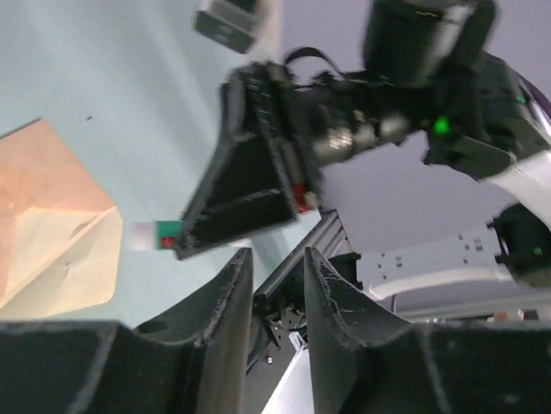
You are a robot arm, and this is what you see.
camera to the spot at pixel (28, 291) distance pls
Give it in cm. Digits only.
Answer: 32.2
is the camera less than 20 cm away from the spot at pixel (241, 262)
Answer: yes
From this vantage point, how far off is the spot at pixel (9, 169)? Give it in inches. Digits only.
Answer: 13.2
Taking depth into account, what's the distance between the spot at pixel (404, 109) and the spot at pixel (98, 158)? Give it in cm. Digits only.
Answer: 32.7
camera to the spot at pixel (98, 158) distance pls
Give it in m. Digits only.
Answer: 0.414
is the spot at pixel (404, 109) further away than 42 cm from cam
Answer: no
